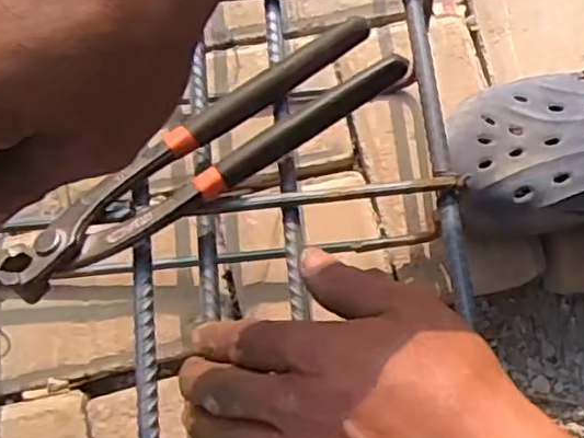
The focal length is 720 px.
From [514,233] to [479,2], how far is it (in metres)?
0.190

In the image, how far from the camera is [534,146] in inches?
17.90

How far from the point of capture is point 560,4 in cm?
53.0

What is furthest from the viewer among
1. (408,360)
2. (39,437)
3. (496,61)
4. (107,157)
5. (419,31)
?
(496,61)

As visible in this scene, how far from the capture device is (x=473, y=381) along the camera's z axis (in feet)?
0.861

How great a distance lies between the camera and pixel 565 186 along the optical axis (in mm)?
443

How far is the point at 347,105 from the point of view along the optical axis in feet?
1.212

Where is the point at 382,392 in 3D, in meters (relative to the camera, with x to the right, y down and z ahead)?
(0.035, 0.066, 0.270)

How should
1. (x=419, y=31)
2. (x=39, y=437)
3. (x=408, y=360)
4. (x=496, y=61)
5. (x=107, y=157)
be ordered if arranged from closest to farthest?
(x=107, y=157)
(x=408, y=360)
(x=419, y=31)
(x=39, y=437)
(x=496, y=61)

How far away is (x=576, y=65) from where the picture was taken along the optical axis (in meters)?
0.531

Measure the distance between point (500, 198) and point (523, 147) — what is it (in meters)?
0.038

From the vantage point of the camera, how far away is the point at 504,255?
1.620ft

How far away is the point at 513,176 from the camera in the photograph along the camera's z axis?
445 millimetres

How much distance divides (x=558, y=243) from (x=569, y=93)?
10.5 centimetres

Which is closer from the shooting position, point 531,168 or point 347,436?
point 347,436

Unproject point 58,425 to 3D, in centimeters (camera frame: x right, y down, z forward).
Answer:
(-14.9, 13.3, 47.4)

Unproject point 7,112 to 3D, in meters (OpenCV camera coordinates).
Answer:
(-0.077, -0.029, 0.201)

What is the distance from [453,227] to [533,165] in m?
0.117

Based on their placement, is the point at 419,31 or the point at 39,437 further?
the point at 39,437

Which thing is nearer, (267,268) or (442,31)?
(267,268)

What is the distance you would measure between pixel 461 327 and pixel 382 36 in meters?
0.312

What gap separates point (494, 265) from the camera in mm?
499
